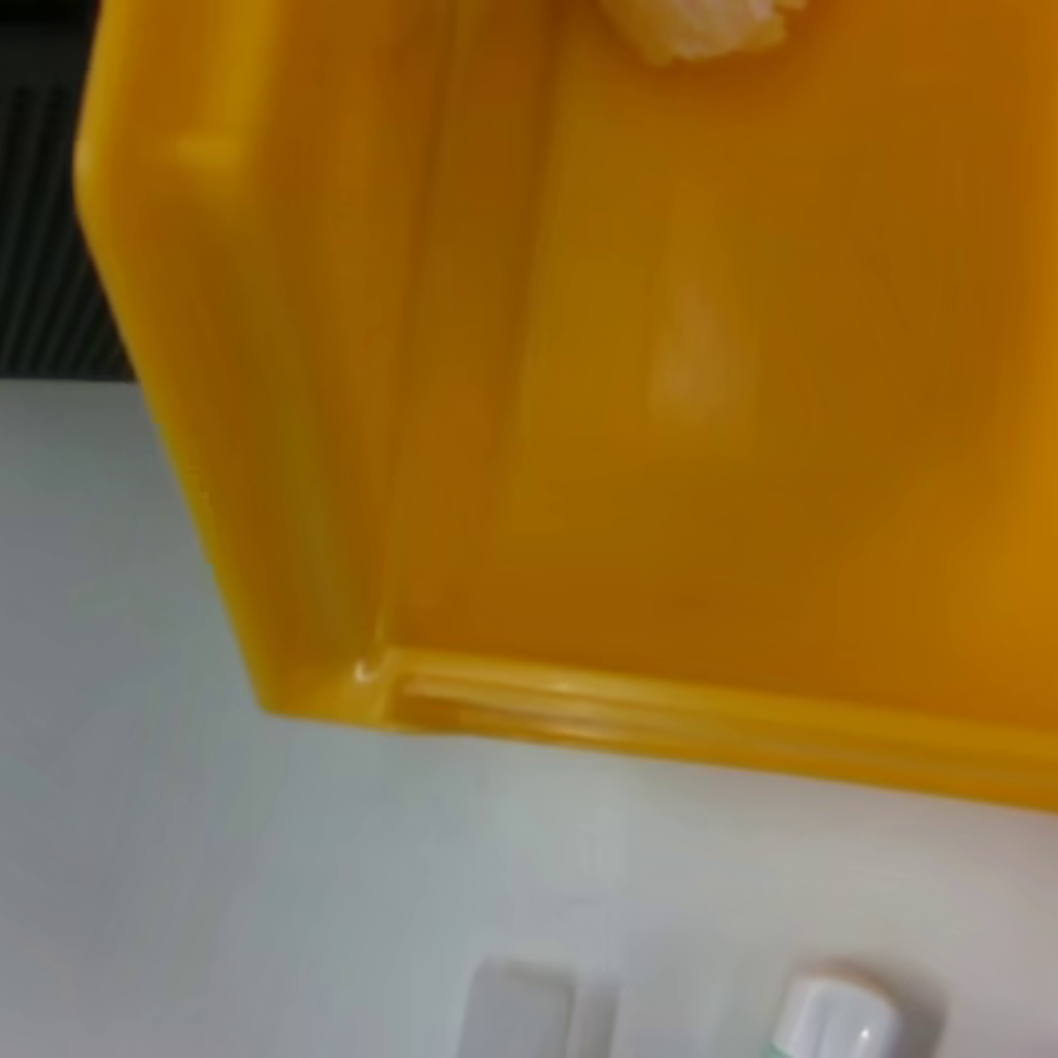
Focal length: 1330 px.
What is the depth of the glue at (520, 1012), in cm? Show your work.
Actual span ≈ 1.5 cm
Edge pixels: (466, 1007), (569, 1018)
Apparent span = √((569 − 466)² + (1018 − 1007)²) = 104 px
Distance from the camera = focal length × actual span / apparent span = 1330 × 1.5 / 104 = 19.2 cm
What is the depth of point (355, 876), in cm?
19.8
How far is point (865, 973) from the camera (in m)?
0.188
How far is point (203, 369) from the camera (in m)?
0.105
